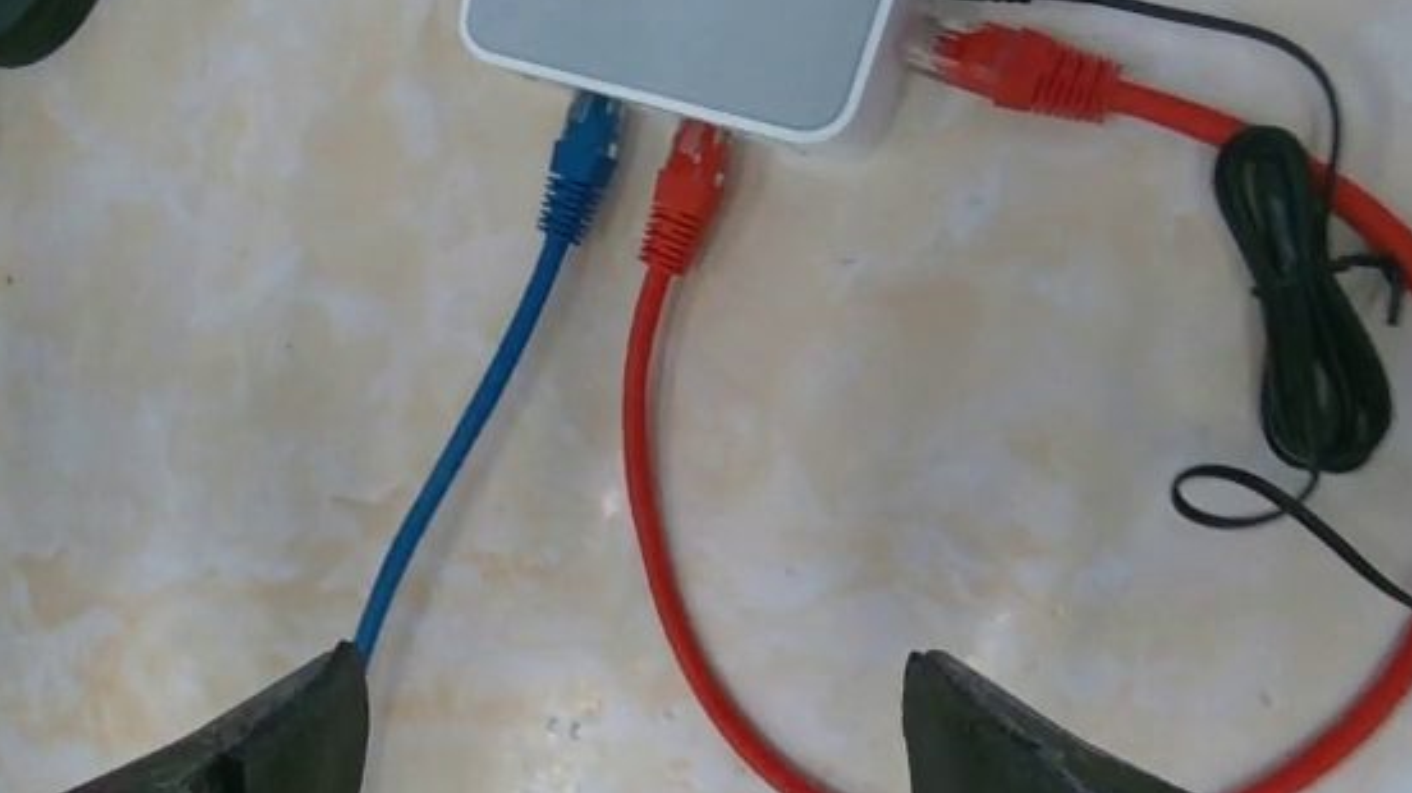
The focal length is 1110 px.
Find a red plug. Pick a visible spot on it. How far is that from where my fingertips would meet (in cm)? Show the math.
Where the fingertips would meet: at (633, 672), depth ≈ 14.9 cm
Red plug: at (697, 172), depth ≈ 24.9 cm
Forward = object depth - fingertip depth = 24.9 - 14.9 = 10.0 cm
Right of the fingertips ≈ 1.1 cm
Down from the fingertips ≈ -9.8 cm
Distance = sqrt(forward^2 + right^2 + down^2) = sqrt(10.0^2 + 1.1^2 + (-9.8)^2) = 14.0 cm
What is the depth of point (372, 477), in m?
0.314
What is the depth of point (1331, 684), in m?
0.213
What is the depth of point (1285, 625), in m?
0.216
